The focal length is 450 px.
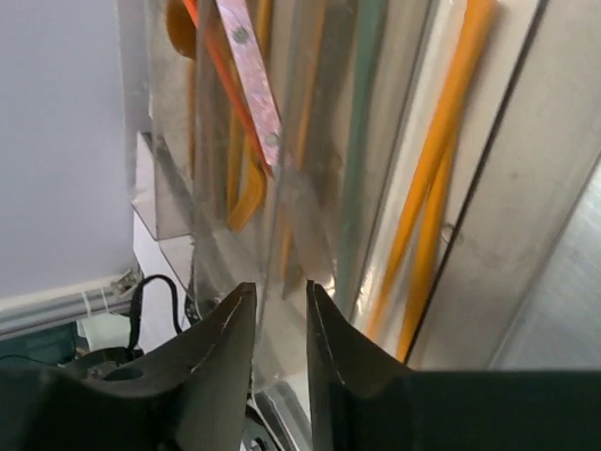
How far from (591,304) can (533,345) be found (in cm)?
2.7

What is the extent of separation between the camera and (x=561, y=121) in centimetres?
13.6

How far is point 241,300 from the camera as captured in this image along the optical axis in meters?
0.138

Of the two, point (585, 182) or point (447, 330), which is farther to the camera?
point (447, 330)

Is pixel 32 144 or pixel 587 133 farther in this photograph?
pixel 32 144

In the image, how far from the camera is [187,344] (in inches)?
3.59

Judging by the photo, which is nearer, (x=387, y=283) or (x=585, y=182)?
(x=585, y=182)

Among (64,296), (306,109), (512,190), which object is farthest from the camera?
(64,296)

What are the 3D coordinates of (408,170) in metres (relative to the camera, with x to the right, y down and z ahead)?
(0.046, -0.024, 0.192)

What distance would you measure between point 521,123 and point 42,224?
0.603 m

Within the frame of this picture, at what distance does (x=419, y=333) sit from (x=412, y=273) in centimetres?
2.9

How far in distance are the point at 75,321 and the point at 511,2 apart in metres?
0.742

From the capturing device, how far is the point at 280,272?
297mm

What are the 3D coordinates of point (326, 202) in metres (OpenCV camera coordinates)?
(0.014, -0.013, 0.245)

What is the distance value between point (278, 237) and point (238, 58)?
12.5 centimetres

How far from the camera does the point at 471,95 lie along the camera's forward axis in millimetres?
161

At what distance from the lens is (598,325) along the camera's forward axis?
13.7 centimetres

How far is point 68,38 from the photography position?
0.445 m

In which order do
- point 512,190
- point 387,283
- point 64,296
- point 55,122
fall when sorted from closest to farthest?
point 512,190
point 387,283
point 55,122
point 64,296

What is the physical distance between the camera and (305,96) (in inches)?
9.58

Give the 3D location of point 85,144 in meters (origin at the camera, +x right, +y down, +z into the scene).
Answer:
(-0.257, -0.097, 0.534)

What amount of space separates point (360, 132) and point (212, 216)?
19.1 centimetres

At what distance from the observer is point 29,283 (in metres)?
0.643
